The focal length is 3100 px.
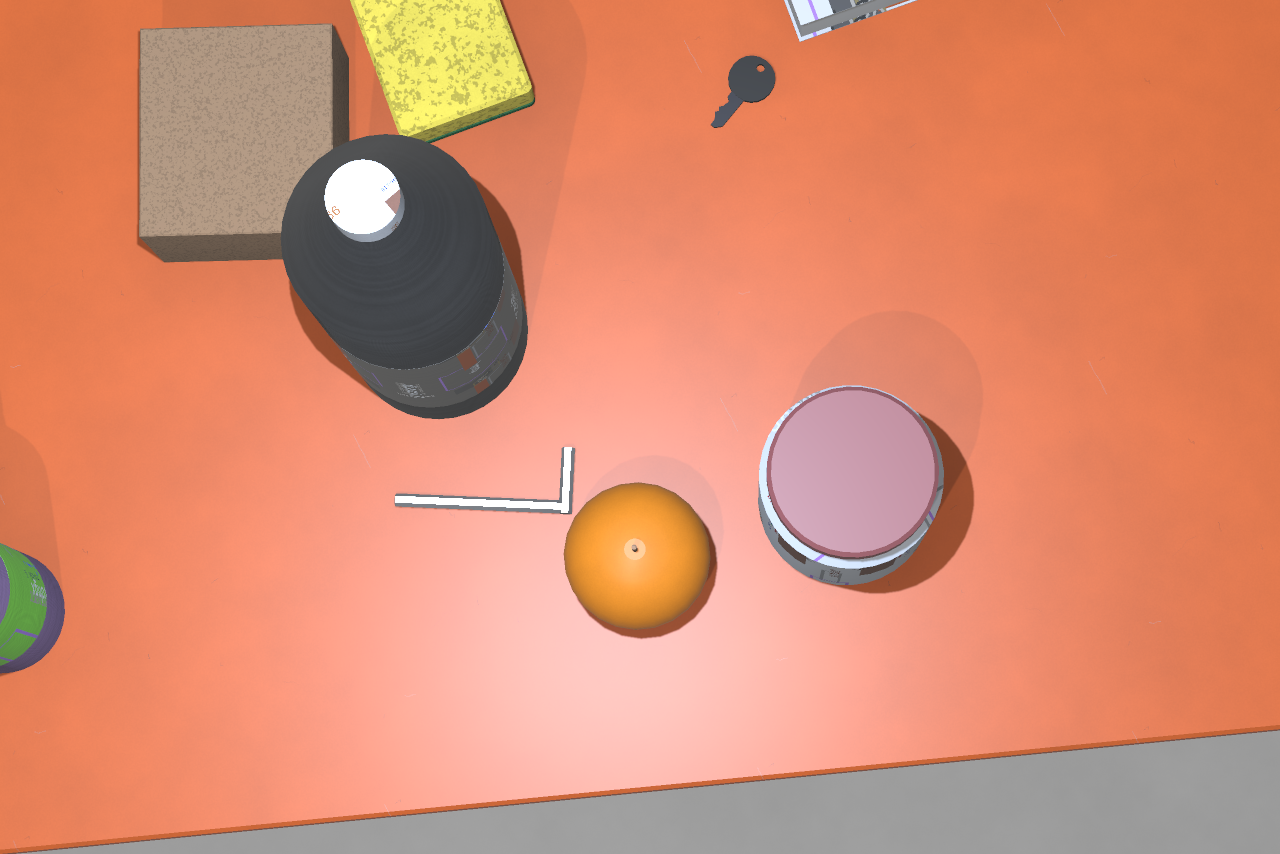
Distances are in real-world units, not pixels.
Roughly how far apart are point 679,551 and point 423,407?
144 millimetres

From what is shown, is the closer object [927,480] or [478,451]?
[927,480]

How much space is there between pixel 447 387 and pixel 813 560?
7.36 inches

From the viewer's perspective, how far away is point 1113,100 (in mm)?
1536

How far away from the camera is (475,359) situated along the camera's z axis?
1.408 m

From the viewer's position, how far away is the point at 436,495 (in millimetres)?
1516

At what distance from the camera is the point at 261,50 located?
148.6cm

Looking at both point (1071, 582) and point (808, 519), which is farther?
point (1071, 582)

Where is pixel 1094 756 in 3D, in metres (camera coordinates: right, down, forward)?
(0.327, 0.237, 2.231)

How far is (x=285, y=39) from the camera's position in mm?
1487

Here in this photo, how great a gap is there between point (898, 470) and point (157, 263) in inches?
15.56

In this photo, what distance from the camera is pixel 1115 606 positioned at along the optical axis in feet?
4.925

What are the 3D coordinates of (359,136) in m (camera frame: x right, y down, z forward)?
(-0.140, -0.145, 1.546)

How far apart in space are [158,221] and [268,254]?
6.9 centimetres

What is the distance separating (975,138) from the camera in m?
1.536

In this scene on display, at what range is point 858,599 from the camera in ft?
4.940
